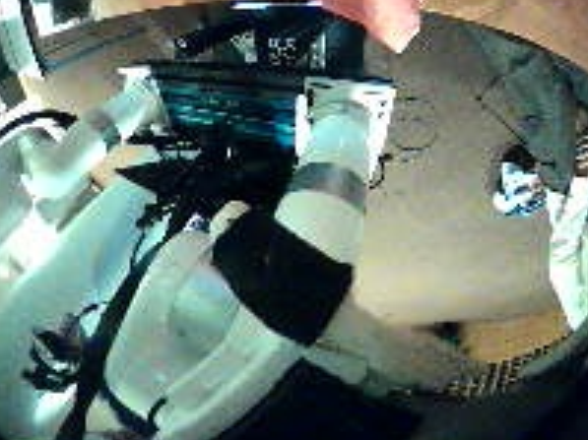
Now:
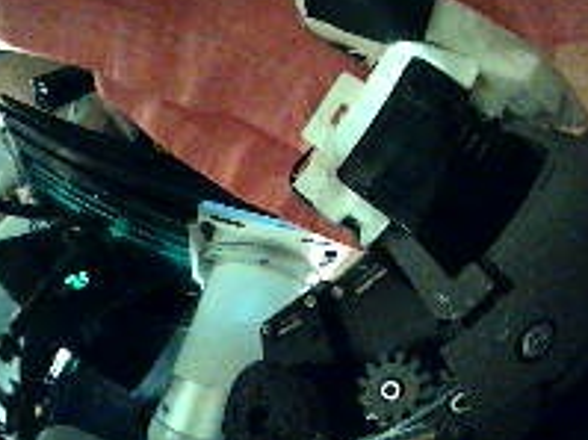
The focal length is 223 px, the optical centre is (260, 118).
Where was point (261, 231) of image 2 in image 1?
[343, 91]
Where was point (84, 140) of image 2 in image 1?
[219, 68]
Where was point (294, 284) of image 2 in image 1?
[363, 126]
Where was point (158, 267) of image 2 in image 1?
[268, 156]
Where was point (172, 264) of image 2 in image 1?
[281, 148]
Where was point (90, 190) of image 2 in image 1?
[227, 98]
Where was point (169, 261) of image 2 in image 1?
[279, 145]
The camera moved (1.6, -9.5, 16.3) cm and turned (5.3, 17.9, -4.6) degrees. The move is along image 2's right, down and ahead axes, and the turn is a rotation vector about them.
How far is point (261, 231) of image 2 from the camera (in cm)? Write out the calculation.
Same point in image 1: (343, 91)
Lens distortion: too large to triangulate
Depth ≈ 16.6 cm
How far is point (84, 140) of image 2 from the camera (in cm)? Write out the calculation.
Same point in image 1: (219, 68)
Lens distortion: too large to triangulate
Depth ≈ 21.1 cm
